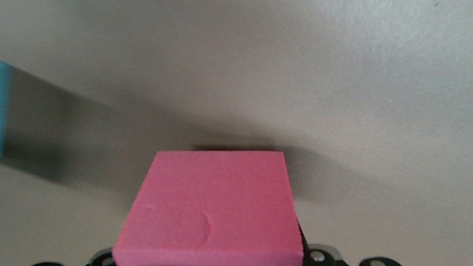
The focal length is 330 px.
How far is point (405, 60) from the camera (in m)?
0.148
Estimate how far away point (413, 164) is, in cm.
16.6
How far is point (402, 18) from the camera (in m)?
0.141
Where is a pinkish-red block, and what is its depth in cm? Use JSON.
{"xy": [210, 237], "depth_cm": 10.5}
